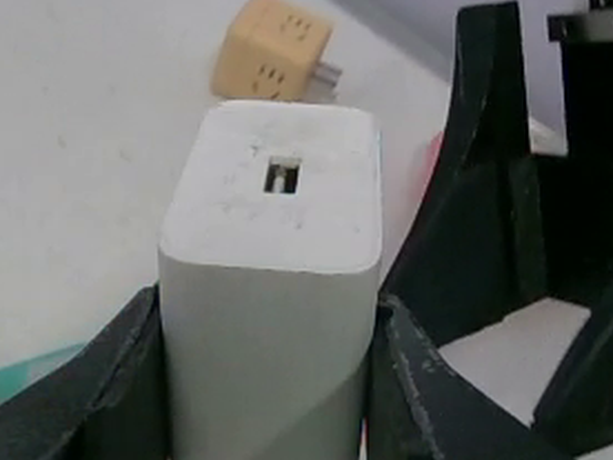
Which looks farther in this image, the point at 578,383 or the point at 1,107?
the point at 1,107

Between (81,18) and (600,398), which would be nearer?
(600,398)

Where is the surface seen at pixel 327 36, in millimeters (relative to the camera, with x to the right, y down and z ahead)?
(14, -126, 563)

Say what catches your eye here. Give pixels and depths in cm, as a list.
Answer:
- white block [272,225]: 12.2 cm

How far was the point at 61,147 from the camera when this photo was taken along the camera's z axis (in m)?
0.501

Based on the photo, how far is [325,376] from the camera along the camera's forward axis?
0.404ft

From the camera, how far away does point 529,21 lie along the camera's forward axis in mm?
700

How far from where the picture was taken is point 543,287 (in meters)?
0.288

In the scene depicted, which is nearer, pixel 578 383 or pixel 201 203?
pixel 201 203

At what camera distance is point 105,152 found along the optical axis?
509 mm

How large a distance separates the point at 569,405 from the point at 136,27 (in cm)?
47.6

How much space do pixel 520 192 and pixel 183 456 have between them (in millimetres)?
173

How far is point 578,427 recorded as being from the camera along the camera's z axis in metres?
0.191

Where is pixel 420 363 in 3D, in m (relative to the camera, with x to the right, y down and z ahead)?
(0.014, 0.016, 0.108)

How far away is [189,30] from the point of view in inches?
24.18

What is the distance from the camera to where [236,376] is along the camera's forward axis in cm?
12.4

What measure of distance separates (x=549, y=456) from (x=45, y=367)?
306 mm
